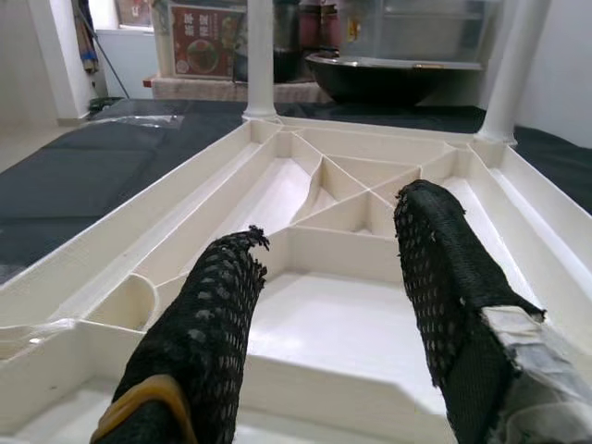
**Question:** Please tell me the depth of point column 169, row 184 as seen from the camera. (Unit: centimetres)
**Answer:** 29.4

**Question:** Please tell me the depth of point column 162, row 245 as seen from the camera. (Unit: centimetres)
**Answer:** 21.0

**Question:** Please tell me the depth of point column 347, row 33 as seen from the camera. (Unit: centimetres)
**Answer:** 90.5

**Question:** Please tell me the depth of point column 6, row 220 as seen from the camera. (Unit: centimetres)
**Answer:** 29.9

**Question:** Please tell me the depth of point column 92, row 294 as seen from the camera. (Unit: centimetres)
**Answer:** 19.6

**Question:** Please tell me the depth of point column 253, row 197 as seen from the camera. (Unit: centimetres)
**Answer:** 33.0

